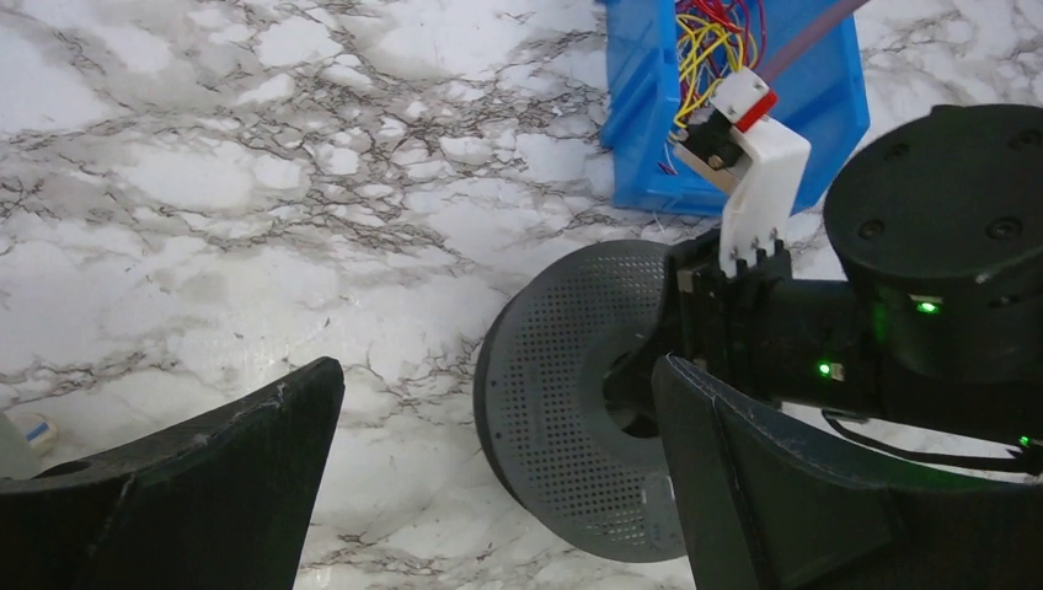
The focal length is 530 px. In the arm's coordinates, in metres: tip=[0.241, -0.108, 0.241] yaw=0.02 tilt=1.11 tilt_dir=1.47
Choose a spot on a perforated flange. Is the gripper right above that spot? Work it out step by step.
Perforated flange: pixel (581, 470)
Going straight down, the gripper lands at: (435, 401)
Error right in the picture ~ 0.080 m
Error up in the picture ~ -0.042 m
Picture right, in the arm's axes = (cos(yaw), sin(yaw)) = (cos(0.02), sin(0.02)) = (1.000, 0.020)
Picture up, in the arm's axes = (-sin(yaw), cos(yaw)) = (-0.020, 1.000)
Move = error right * picture right + error up * picture up = 0.080 * (1.000, 0.020) + (-0.042) * (-0.020, 1.000) = (0.081, -0.040) m
Target = tip + move = (0.241, -0.108) + (0.081, -0.040) = (0.322, -0.148) m
Length of the move = sqrt(0.081**2 + (-0.040)**2) = 0.090 m
Lined up (within 0.02 m)? 0.090 >= 0.02, so no
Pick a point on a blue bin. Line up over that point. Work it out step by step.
Blue bin: pixel (823, 110)
Going straight down, the gripper lands at: (435, 401)
Error right in the picture ~ 0.261 m
Error up in the picture ~ 0.204 m
Picture right, in the arm's axes = (cos(yaw), sin(yaw)) = (cos(0.02), sin(0.02)) = (1.000, 0.020)
Picture up, in the arm's axes = (-sin(yaw), cos(yaw)) = (-0.020, 1.000)
Move = error right * picture right + error up * picture up = 0.261 * (1.000, 0.020) + 0.204 * (-0.020, 1.000) = (0.257, 0.209) m
Target = tip + move = (0.241, -0.108) + (0.257, 0.209) = (0.498, 0.101) m
Length of the move = sqrt(0.257**2 + 0.209**2) = 0.331 m
Already lined up (within 0.02 m)? 0.331 >= 0.02, so no
